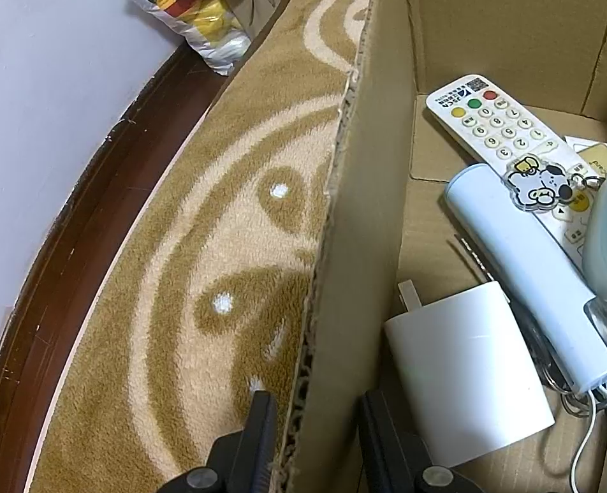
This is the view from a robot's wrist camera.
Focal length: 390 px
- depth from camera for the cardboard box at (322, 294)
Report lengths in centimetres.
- 7.6 centimetres.
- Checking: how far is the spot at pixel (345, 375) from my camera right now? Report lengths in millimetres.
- 96 millimetres.
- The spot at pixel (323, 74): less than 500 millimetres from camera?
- Yes.
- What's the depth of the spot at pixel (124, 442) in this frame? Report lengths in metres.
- 0.189 metres.
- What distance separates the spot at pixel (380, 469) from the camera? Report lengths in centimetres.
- 7.5 centimetres.
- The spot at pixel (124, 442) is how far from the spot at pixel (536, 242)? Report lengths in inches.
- 9.2 inches.
